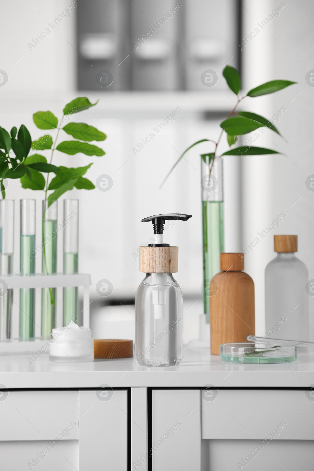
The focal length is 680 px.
Operator: Give your best guess for how wide the glass test tube near [212, 224] is. Measure in metres.
Robot: 0.024 meters
Operator: What's the grasp width for the wooden cosmetic bottle near [231, 303] (metres)?
Robot: 0.048 meters
Operator: need width of the glass pump bottle near [159, 301]
Measure in metres.
Robot: 0.047 meters
Operator: Please tell me the depth of the glass test tube near [212, 224] as seen from the camera. Measure in metres.
Robot: 0.808 meters
Operator: How far does the test tube with green liquid near [27, 267] lie from the point of view of this shot (metres)?
Robot: 0.768 meters
